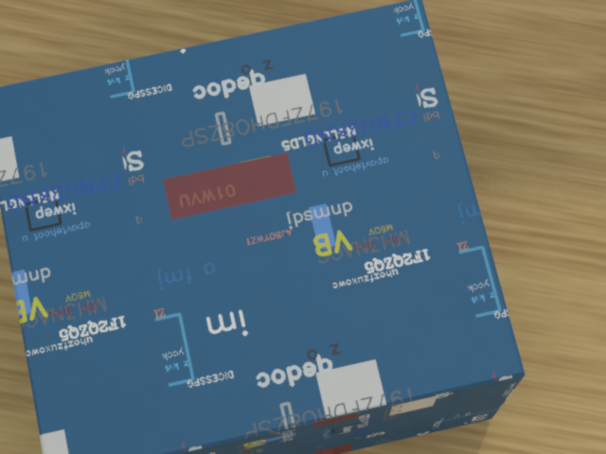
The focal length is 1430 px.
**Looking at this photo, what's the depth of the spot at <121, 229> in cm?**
39.6

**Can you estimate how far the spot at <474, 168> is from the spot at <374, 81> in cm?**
8.6

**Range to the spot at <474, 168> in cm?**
48.3

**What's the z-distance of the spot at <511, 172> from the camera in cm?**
48.2

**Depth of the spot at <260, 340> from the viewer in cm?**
38.7

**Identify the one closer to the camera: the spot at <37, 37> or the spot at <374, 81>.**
spot at <374, 81>

